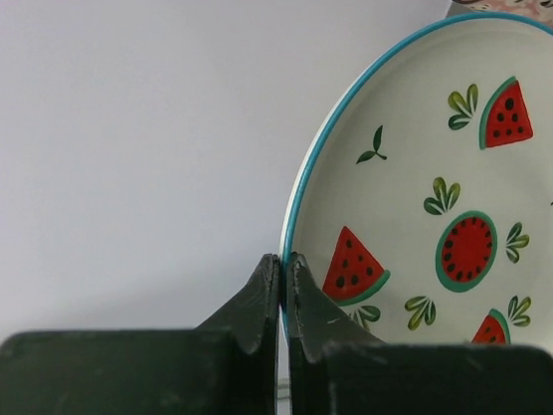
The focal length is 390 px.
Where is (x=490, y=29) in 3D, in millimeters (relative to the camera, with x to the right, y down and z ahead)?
(92, -77, 165)

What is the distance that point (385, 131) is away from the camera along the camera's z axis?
6.34 inches

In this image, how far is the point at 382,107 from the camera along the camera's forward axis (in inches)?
6.20

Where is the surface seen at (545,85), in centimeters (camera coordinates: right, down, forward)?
(13.1, -6.0, 18.6)

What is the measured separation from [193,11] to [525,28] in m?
0.305

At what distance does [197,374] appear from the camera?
32mm

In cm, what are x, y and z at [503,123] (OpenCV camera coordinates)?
(11.1, -4.1, 18.7)

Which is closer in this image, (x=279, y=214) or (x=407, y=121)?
(x=407, y=121)

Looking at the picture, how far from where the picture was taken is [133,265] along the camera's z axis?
0.502m

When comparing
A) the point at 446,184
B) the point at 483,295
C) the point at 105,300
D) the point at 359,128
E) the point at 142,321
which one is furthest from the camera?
the point at 142,321

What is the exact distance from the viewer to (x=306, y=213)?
15.1cm

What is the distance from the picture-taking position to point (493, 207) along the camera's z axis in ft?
0.650

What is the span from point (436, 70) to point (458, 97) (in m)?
0.018

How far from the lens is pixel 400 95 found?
160mm

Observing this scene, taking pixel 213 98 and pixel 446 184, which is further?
pixel 213 98

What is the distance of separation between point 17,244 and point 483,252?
467 millimetres

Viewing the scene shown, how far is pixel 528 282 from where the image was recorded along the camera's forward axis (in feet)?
0.705

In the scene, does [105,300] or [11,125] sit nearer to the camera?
[11,125]

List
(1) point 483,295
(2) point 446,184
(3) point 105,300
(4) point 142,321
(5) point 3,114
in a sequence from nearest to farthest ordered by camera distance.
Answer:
(2) point 446,184, (1) point 483,295, (5) point 3,114, (3) point 105,300, (4) point 142,321

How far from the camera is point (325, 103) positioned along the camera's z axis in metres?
0.477

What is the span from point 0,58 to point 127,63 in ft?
0.350

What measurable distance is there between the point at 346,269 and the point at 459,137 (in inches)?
3.18

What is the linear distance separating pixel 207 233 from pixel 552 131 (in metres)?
0.400
